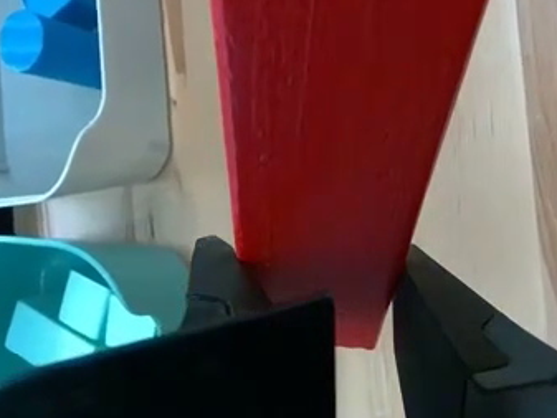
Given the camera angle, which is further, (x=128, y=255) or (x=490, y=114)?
(x=128, y=255)

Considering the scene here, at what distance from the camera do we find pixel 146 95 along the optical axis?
0.944 feet

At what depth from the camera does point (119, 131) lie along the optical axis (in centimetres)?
26.5

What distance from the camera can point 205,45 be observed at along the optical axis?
29.6 cm

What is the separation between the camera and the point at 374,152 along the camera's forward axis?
70mm

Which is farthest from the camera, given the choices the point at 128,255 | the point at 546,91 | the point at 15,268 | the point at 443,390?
the point at 15,268

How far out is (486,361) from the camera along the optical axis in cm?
6.3

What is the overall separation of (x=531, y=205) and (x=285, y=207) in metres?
0.187

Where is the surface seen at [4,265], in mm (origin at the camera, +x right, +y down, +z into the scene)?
(-155, 31, 326)

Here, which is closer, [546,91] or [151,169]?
[546,91]

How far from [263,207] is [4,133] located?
328 mm

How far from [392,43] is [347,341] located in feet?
0.220

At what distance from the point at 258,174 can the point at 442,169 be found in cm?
18.8

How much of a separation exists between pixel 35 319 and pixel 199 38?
18.0cm

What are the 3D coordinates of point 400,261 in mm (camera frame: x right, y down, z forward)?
(21, 9, 88)

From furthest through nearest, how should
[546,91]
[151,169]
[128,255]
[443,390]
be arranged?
1. [151,169]
2. [128,255]
3. [546,91]
4. [443,390]

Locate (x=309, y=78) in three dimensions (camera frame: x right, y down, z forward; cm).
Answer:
(0.4, -1.5, 6.2)

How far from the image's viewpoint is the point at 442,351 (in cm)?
7.1

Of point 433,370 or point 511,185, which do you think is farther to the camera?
point 511,185

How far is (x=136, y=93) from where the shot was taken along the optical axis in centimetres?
28.0

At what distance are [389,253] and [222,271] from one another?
0.027 metres

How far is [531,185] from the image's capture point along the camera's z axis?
0.228 m

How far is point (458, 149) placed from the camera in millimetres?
241
